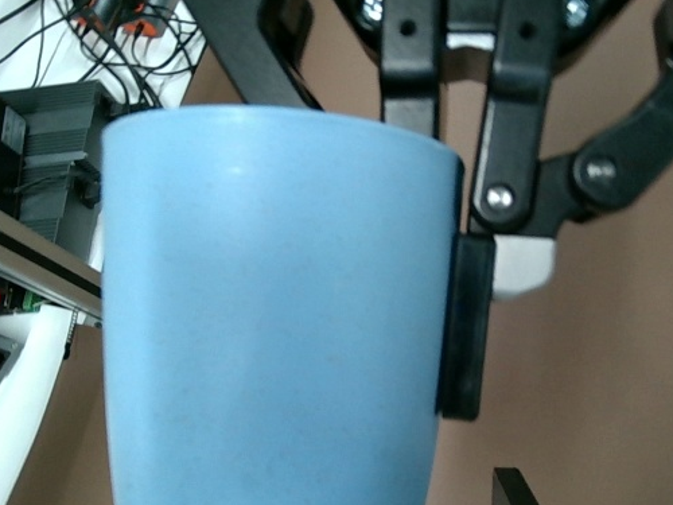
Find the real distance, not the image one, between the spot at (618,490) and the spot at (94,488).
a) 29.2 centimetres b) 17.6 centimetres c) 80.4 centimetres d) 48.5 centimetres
d
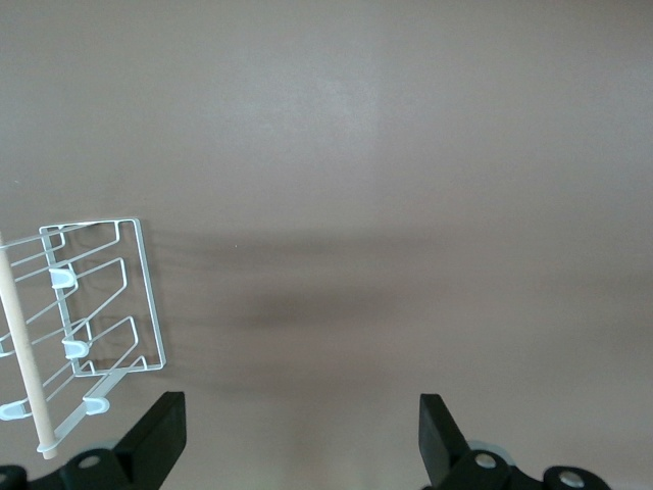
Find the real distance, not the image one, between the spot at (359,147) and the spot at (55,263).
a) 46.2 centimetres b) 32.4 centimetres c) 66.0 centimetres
a
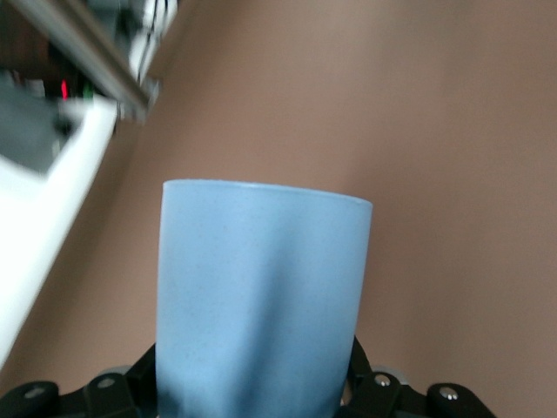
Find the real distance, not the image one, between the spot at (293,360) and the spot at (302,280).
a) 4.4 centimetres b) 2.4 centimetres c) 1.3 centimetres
b
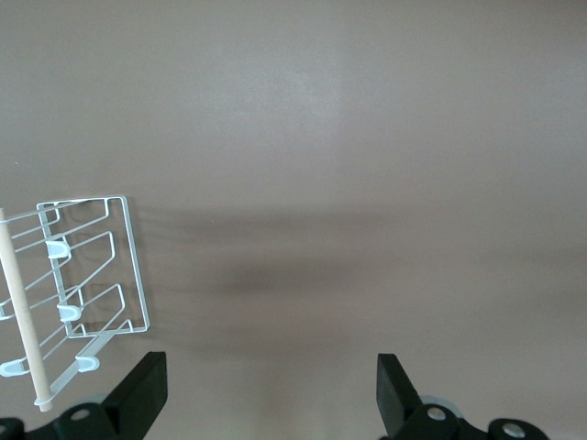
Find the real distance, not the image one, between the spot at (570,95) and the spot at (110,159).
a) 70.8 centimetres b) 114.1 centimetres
a
